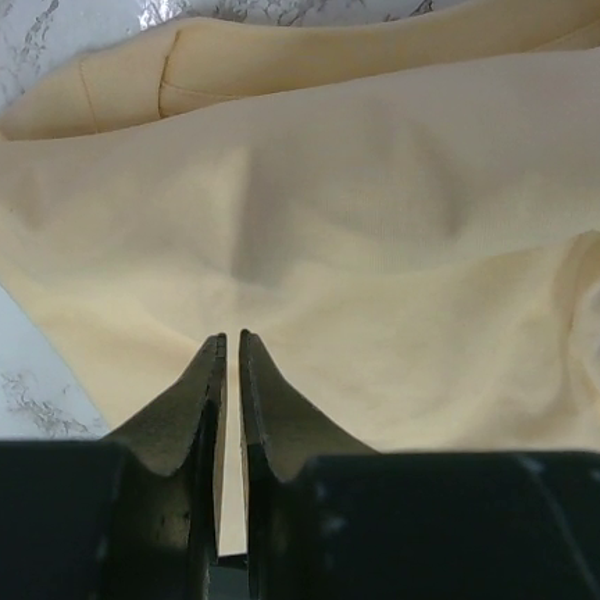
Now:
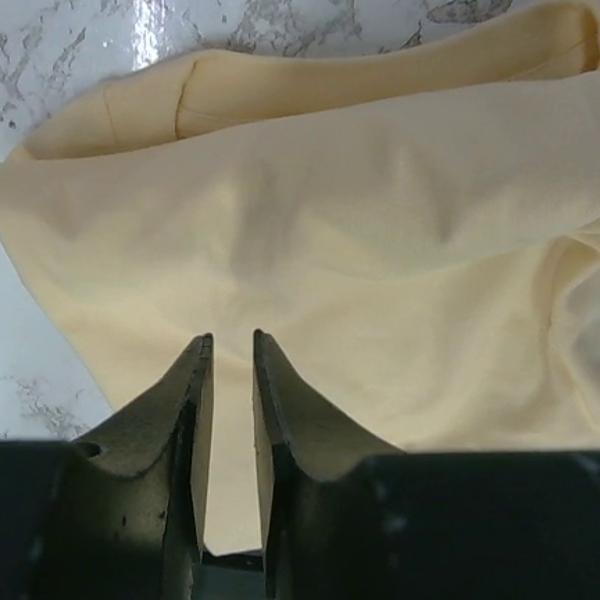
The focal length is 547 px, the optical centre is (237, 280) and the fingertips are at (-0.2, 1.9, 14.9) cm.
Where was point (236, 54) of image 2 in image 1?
[224, 23]
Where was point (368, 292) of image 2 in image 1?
[370, 288]
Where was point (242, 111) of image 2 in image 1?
[230, 87]
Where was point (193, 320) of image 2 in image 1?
[180, 316]
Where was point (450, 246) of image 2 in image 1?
[460, 240]
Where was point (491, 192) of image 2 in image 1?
[507, 180]
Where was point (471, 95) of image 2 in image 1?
[487, 66]
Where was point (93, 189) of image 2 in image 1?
[64, 173]
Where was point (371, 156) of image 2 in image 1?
[371, 136]
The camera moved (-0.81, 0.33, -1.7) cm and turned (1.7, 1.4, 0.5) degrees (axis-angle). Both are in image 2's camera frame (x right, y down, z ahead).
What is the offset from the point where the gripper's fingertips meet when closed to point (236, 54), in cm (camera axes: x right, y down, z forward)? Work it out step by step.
Match in image 1: (224, 23)
Lens distortion: small
Without the rotation = (224, 23) rotated by (-1.7, -1.4, -0.5) degrees = (209, 42)
Parallax in x = 209 - 236 = -27 px
Pixels from centre = 209 - 237 = -28 px
Depth = (focal length * move right - pixels from centre * move ahead) / parallax = (547 * (-0.81) - (-28) * (-1.7)) / (-27) = (-443.07 - 47.6) / (-27) = -490.67 / (-27) = 18.2 cm
Right of the camera = (x - centre x) * depth / focal length = (236 - 237) * 18.2 / 547 = 0.0 cm
Down from the camera = (y - centre y) * depth / focal length = (54 - 280) * 18.2 / 547 = -7.5 cm
From the fingertips = (right, down, depth) - fingertips = (0.0, -7.5, 18.2) - (-0.2, 1.9, 14.9) = (0.2, -9.4, 3.3) cm
Between the fingers? no
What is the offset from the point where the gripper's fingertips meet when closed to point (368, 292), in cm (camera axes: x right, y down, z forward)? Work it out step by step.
Match in image 1: (370, 288)
Lens distortion: small
Without the rotation = (370, 288) rotated by (-1.7, -1.4, -0.5) degrees = (356, 303)
Parallax in x = 356 - 368 = -12 px
Pixels from centre = 356 - 237 = 119 px
Depth = (focal length * move right - pixels from centre * move ahead) / parallax = (547 * (-0.81) - 119 * (-1.7)) / (-12) = (-443.07 - (-202.3)) / (-12) = -240.77 / (-12) = 20.1 cm
Right of the camera = (x - centre x) * depth / focal length = (368 - 237) * 20.1 / 547 = 4.8 cm
Down from the camera = (y - centre y) * depth / focal length = (292 - 280) * 20.1 / 547 = 0.4 cm
From the fingertips = (right, down, depth) - fingertips = (4.8, 0.4, 20.1) - (-0.2, 1.9, 14.9) = (5.0, -1.5, 5.2) cm
Between the fingers? no
